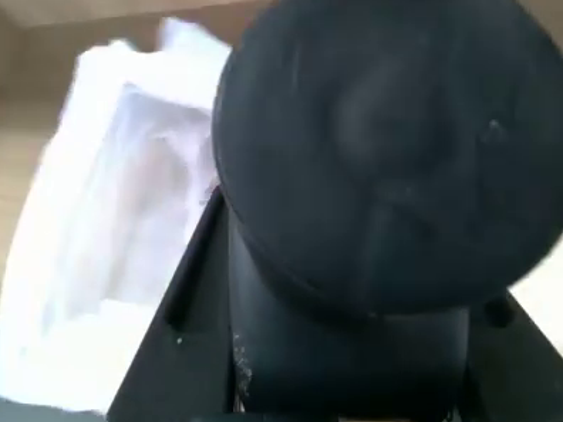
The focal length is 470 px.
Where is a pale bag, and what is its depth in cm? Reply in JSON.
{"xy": [94, 245], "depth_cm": 49.0}
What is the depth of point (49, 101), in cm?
66.1
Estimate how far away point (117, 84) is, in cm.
39.3
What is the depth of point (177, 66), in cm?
38.9
